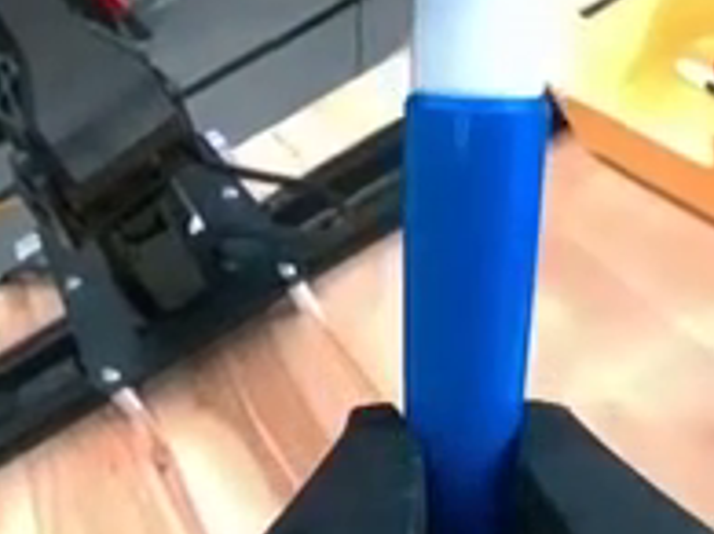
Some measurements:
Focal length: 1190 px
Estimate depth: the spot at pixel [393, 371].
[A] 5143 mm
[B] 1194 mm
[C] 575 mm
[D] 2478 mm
[C] 575 mm
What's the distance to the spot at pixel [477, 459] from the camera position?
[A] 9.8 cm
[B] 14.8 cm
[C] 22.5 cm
[A] 9.8 cm
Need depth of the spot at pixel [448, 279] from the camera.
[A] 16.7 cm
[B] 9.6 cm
[B] 9.6 cm
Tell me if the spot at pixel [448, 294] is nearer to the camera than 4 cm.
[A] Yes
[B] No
[B] No
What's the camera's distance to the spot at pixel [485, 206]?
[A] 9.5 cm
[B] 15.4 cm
[A] 9.5 cm
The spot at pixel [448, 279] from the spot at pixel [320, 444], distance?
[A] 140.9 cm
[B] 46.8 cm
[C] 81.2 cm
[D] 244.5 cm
[B] 46.8 cm
